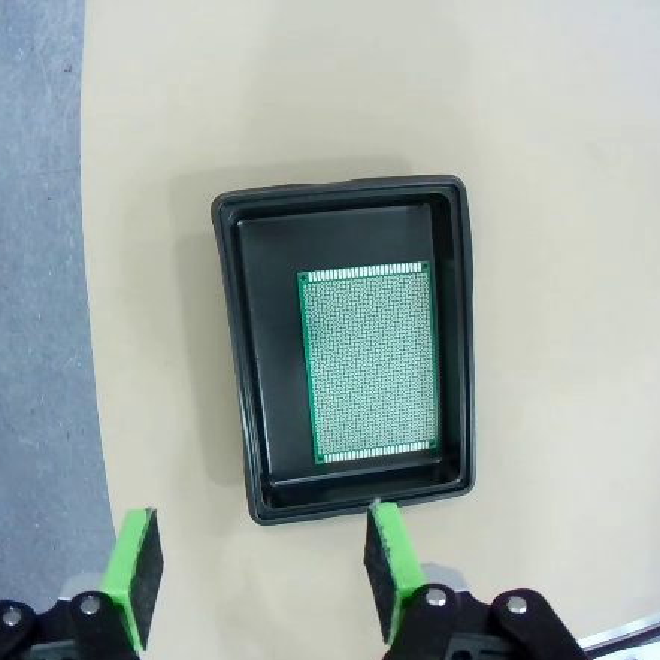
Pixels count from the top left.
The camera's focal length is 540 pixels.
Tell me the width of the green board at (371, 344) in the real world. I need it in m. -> Just about 0.080m.
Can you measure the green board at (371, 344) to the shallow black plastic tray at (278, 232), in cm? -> Straight line: 8.5cm.
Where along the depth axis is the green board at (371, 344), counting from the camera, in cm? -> Roughly 31.6cm.
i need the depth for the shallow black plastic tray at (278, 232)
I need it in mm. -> 298mm from the camera.
